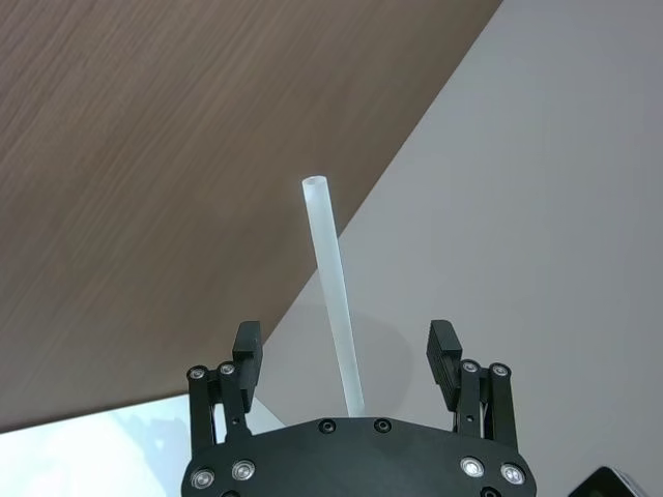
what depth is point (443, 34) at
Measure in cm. 64.4
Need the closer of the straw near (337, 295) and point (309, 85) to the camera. straw near (337, 295)
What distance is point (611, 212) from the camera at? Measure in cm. 59.5
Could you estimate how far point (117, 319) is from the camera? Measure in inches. 16.8
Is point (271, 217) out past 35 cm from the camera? Yes
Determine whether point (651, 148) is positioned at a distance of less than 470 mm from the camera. No
